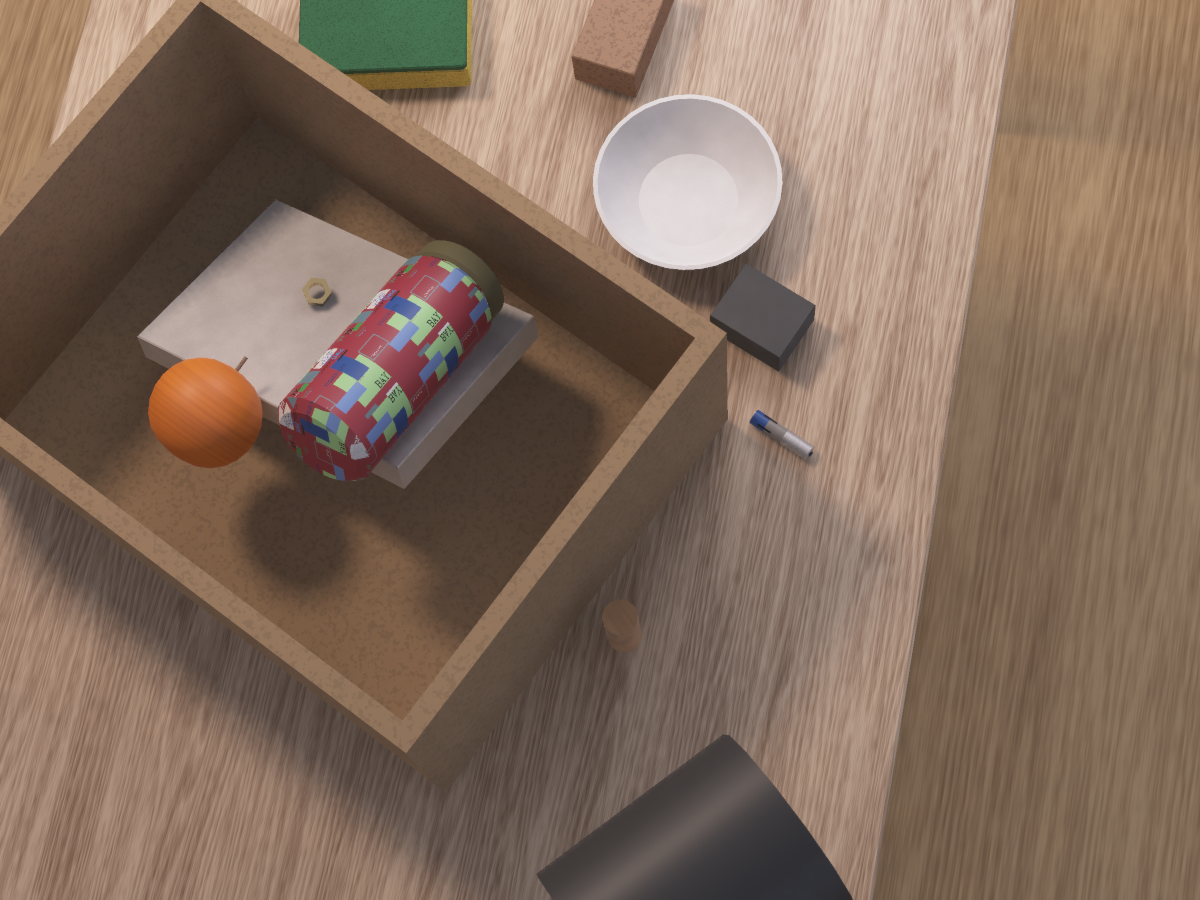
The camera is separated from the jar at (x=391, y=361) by 1.27 meters.
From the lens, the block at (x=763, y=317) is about 1.40 meters away.
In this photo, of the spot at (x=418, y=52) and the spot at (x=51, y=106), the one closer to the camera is the spot at (x=418, y=52).
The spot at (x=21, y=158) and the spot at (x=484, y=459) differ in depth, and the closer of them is the spot at (x=484, y=459).
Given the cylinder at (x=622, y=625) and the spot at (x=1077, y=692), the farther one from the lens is the spot at (x=1077, y=692).
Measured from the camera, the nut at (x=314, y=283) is 1.38 meters away.
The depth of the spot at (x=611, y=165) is 1.45 meters.
